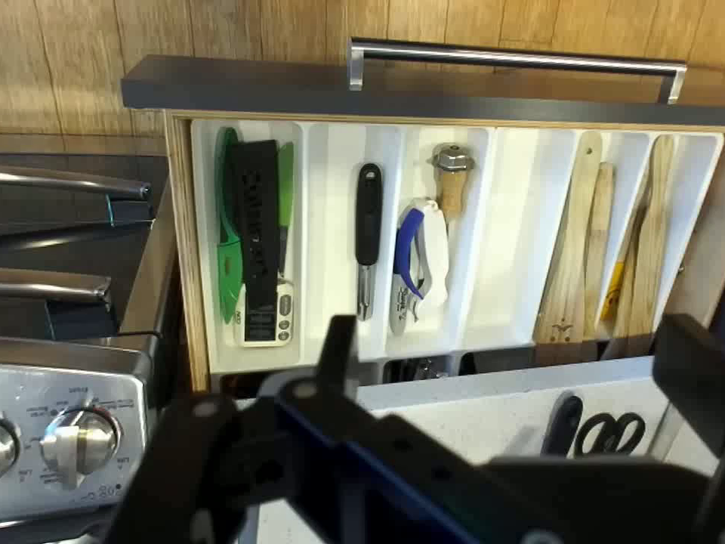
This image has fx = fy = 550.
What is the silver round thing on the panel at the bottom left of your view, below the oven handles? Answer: A stove control knob
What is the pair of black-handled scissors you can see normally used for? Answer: Cutting things
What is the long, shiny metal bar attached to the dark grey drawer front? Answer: It is the drawer's handle.
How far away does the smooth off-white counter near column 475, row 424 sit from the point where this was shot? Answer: Approximately 25.1 in.
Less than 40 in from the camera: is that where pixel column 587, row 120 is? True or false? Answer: true
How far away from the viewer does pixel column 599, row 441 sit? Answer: 27.3 in from the camera.
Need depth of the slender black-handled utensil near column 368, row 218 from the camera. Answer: It's 23.3 in away.
